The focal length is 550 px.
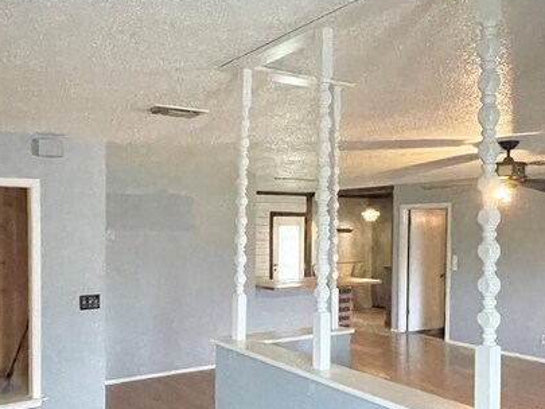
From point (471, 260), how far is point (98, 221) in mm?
5055

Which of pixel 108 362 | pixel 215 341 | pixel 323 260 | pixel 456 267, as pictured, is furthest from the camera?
pixel 456 267

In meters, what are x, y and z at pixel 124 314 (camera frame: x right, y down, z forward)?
(-1.60, 1.18, 5.75)

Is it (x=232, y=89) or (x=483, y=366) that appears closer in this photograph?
(x=483, y=366)

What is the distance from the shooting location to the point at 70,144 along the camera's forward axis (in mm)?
3908

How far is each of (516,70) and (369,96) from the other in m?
0.68

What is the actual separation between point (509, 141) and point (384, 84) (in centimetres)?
192

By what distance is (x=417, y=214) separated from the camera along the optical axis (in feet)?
27.3

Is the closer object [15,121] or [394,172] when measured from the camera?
[15,121]

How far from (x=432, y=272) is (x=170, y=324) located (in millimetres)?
4409

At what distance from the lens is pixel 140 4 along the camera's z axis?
166cm

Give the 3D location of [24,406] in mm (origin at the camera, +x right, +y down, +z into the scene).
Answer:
(-1739, 1421, 3654)

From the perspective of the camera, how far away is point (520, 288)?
6.66m

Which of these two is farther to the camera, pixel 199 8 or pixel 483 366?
pixel 199 8

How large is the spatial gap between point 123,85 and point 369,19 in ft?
3.97

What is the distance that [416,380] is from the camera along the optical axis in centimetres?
566

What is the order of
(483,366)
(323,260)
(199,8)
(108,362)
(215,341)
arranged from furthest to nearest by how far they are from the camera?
1. (108,362)
2. (215,341)
3. (323,260)
4. (199,8)
5. (483,366)

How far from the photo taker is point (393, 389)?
1.72m

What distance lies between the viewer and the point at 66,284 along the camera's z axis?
3.86m

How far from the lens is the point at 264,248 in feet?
27.7

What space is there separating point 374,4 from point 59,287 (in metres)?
3.04

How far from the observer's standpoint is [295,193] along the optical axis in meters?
8.76

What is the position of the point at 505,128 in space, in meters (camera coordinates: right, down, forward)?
(1.55, -0.50, 3.87)
